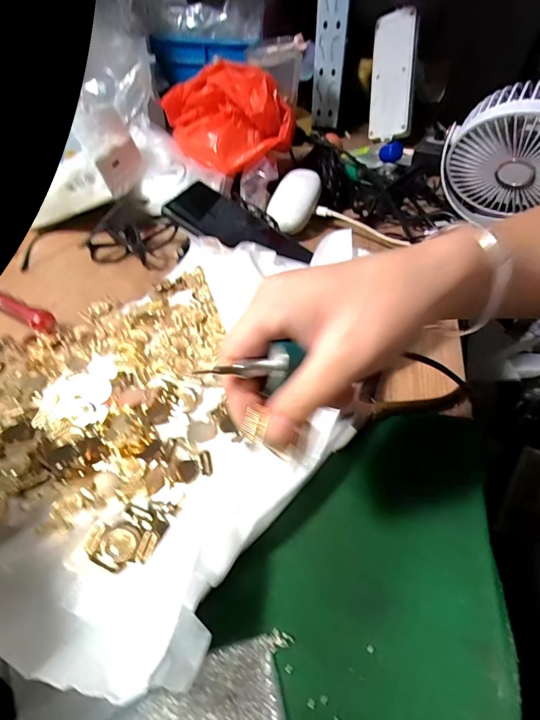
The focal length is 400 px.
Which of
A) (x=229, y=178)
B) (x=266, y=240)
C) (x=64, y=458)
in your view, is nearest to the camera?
(x=64, y=458)

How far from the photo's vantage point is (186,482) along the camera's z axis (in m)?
0.28

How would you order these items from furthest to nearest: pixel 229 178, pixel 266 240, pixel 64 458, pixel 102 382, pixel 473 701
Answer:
1. pixel 229 178
2. pixel 266 240
3. pixel 102 382
4. pixel 64 458
5. pixel 473 701

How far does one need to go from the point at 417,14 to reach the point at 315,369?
2.310 ft

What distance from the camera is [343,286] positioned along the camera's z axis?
0.563 ft

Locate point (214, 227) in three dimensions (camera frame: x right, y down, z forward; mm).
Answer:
(-62, -148, 450)

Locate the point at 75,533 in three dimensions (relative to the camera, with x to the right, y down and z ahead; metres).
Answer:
(-0.117, 0.105, 0.243)

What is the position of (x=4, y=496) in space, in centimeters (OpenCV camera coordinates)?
(-17.5, 9.0, 26.7)

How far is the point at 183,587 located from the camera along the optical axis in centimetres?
22.0

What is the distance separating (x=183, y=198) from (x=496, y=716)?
1.598 ft

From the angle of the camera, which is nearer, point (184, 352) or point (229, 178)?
point (184, 352)

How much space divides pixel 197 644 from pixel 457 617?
0.15 m

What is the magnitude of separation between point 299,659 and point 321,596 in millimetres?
35

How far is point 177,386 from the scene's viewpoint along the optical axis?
0.33 meters

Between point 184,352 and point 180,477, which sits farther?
point 184,352

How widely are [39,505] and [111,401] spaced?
0.09m

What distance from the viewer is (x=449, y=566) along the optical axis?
10.23 inches

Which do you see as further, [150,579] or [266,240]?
[266,240]

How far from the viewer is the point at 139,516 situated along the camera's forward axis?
0.26m

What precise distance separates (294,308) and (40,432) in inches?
9.47

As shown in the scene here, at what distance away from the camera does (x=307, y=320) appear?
0.17 metres

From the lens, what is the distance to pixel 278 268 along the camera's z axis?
15.19 inches

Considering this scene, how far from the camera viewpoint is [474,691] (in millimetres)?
219
